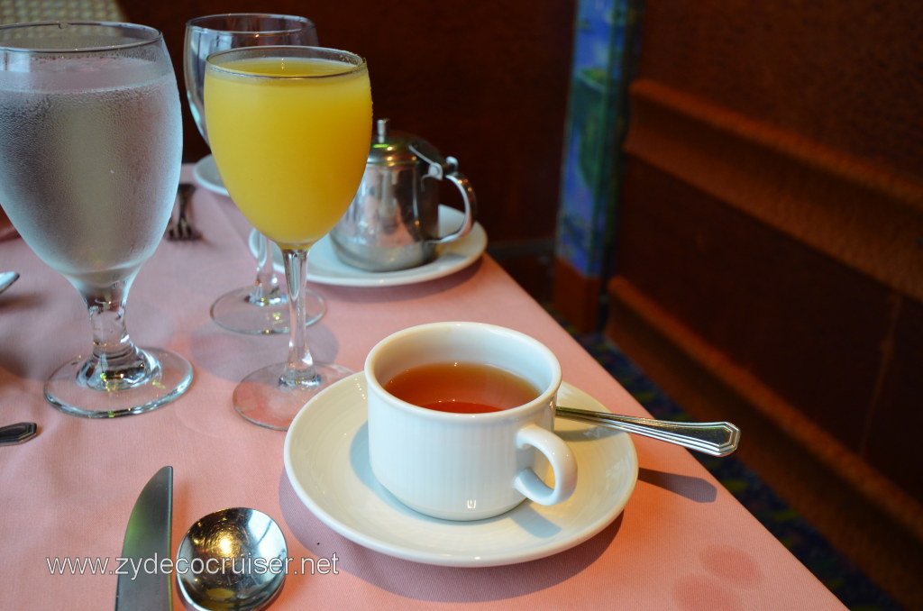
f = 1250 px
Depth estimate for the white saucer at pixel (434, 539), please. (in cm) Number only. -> 51.0
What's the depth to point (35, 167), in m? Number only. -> 0.565
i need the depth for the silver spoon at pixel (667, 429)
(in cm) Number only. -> 56.3
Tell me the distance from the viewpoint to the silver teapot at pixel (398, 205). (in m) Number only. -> 0.785
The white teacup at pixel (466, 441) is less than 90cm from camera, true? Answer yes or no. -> yes
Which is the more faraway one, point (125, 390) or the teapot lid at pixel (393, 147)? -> teapot lid at pixel (393, 147)
